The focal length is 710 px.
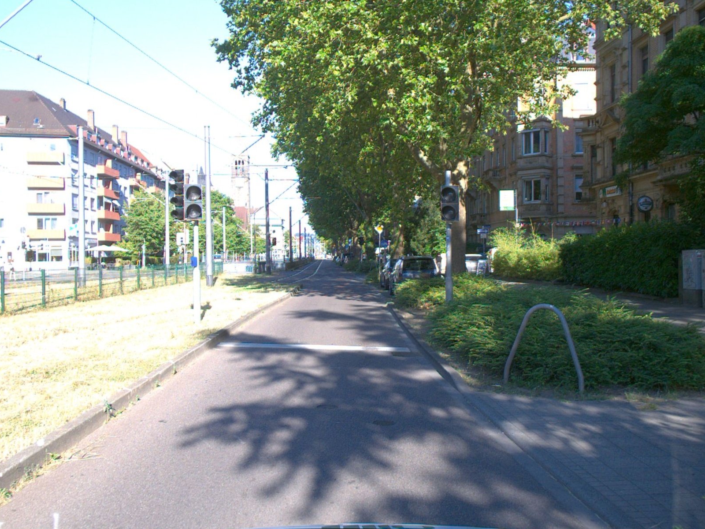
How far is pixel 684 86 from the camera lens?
14965 millimetres

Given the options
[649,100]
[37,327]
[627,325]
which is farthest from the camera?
[649,100]

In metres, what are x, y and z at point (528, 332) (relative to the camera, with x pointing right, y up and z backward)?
(2.28, -0.83, -9.27)

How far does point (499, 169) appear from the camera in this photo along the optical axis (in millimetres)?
64399

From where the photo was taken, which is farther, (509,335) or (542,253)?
(542,253)

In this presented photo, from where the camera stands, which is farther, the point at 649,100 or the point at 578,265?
the point at 578,265

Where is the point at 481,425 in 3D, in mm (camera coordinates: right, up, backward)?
(1203, -1430, -6663)

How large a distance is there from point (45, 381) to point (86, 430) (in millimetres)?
2208

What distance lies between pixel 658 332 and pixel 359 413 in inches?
159

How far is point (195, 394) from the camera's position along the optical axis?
7.72m

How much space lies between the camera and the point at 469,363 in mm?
10241

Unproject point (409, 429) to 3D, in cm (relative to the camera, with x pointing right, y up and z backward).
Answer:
(51, -141, -639)

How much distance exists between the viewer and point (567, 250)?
28.7 meters

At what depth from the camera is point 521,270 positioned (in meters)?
35.8

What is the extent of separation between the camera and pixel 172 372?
9075 millimetres

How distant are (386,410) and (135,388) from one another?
2662mm

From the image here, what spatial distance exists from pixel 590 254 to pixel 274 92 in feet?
42.1

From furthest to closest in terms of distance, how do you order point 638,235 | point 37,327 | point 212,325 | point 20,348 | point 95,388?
point 638,235 > point 37,327 > point 212,325 > point 20,348 > point 95,388

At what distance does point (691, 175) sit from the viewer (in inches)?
792

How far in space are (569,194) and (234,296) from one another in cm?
3863

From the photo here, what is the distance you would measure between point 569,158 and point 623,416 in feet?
169

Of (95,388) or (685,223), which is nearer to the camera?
(95,388)

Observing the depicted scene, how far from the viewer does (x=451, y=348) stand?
39.4 feet
